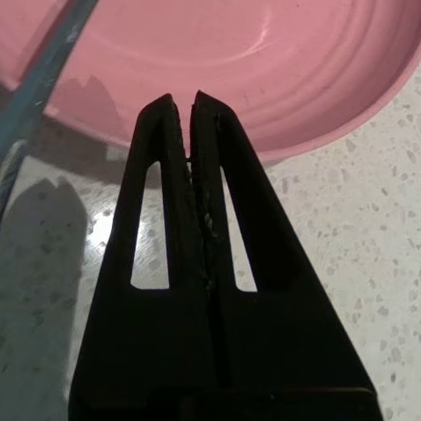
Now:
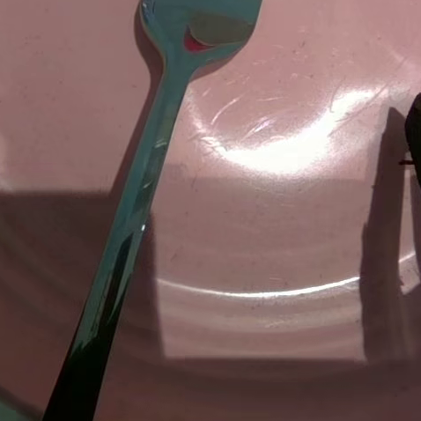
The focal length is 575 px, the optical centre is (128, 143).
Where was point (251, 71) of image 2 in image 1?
out of view
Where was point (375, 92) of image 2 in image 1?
out of view
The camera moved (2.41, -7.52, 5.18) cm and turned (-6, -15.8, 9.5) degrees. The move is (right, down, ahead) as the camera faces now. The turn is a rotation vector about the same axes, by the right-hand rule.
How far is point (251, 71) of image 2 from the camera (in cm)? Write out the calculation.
Same point in image 1: out of view, so can't triangulate
Estimated depth ≈ 12.6 cm
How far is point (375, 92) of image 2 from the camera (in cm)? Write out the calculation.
Same point in image 1: out of view, so can't triangulate
Estimated depth ≈ 12.7 cm
